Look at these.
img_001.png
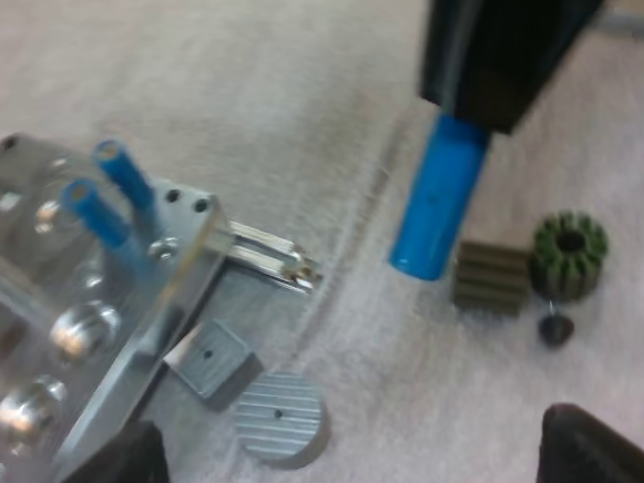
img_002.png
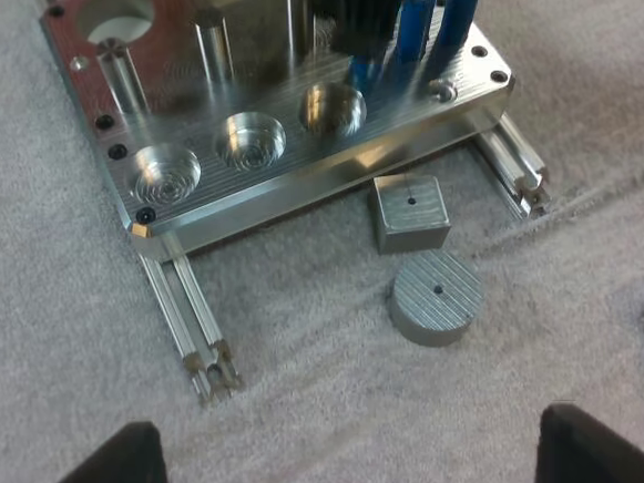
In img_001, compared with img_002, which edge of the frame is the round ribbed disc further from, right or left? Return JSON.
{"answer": "right"}

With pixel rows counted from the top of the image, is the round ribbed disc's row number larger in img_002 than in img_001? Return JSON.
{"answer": "no"}

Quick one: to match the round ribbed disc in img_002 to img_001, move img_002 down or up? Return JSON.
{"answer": "down"}

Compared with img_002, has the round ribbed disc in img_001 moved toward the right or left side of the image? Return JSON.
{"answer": "left"}

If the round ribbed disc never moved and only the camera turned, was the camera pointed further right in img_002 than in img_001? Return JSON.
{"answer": "no"}

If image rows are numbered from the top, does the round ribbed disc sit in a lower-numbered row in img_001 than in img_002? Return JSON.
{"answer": "no"}

